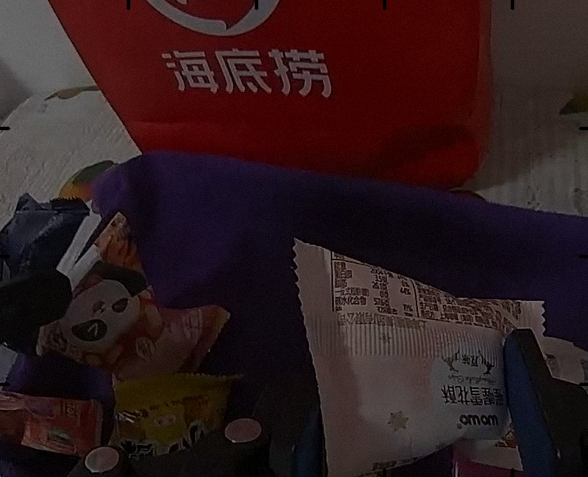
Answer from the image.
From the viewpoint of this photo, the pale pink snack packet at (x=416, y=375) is 9.8 cm away.
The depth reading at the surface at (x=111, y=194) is 27.9 cm.
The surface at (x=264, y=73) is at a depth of 21.4 cm.
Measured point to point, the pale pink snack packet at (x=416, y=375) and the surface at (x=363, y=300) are 2.0 cm apart.
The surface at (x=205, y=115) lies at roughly 25.8 cm from the camera.
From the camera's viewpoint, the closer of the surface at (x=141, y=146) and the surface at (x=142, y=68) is the surface at (x=142, y=68).
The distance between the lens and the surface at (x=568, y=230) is 18.7 cm.
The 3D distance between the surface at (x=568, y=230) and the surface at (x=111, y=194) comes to 25.1 cm.
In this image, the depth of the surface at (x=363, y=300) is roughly 10.2 cm.
